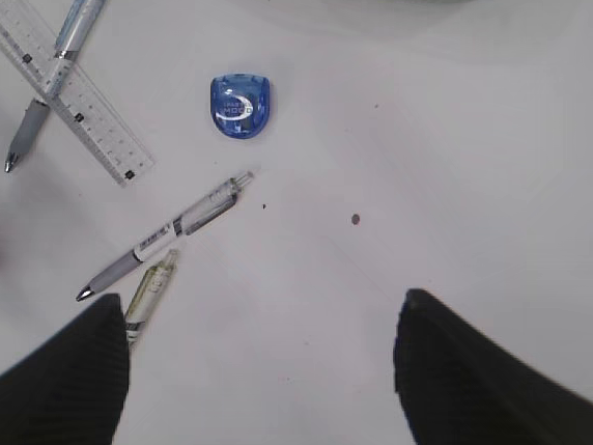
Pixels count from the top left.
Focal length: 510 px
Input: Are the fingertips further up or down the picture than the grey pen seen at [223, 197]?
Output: down
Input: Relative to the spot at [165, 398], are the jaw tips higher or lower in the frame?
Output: higher
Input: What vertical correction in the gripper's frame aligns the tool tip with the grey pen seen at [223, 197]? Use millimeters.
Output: down 63 millimeters
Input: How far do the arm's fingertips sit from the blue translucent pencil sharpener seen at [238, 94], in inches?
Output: 8.4 inches
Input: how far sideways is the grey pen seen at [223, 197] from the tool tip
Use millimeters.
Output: left 19 millimeters
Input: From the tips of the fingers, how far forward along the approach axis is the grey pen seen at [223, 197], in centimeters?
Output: 20.3 centimeters
